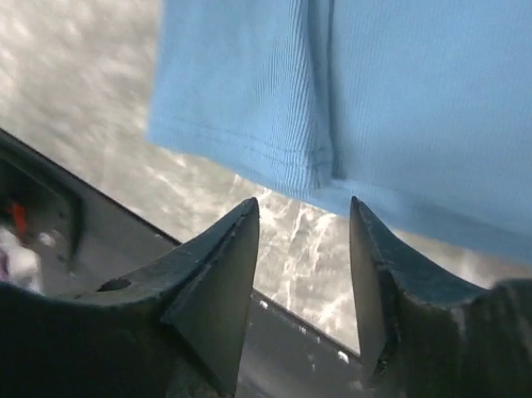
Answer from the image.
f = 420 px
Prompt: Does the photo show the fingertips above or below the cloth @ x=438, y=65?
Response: below

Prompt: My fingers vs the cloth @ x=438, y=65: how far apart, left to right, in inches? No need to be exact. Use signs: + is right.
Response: 2

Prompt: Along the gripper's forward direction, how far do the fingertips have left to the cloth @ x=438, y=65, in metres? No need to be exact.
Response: 0.05

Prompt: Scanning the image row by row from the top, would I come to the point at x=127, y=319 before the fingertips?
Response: no

